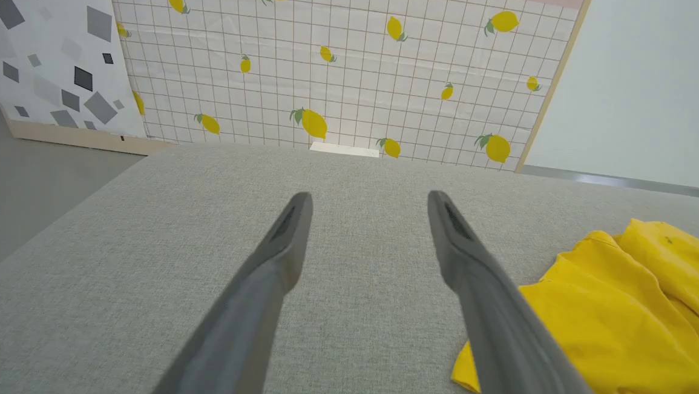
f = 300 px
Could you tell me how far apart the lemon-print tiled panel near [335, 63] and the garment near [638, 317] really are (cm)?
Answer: 81.6 centimeters
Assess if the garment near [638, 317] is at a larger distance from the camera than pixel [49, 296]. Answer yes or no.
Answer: no
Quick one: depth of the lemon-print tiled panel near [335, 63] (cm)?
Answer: 81.9 centimeters
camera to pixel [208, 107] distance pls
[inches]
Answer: 36.5 inches
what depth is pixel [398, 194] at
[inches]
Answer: 13.6 inches
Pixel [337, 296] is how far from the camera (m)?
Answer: 0.224 meters
